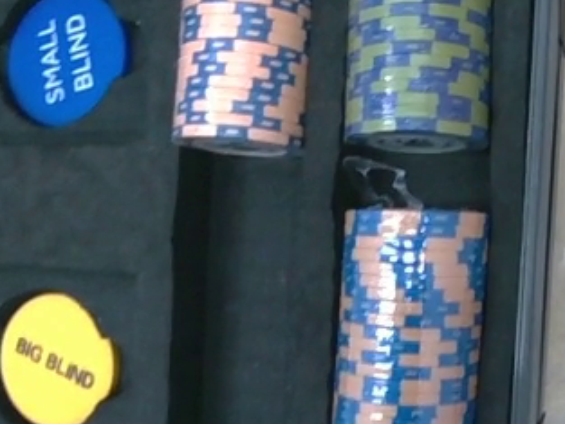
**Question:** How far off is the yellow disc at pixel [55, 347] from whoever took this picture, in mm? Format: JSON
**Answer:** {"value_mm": 275}

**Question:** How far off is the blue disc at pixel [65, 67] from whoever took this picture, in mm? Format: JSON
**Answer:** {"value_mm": 273}

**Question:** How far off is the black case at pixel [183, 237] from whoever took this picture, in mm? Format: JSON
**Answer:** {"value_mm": 245}

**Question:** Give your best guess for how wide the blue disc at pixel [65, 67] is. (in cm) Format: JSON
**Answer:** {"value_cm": 4.8}

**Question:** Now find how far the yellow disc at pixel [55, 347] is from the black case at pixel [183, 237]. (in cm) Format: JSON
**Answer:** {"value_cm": 7.0}

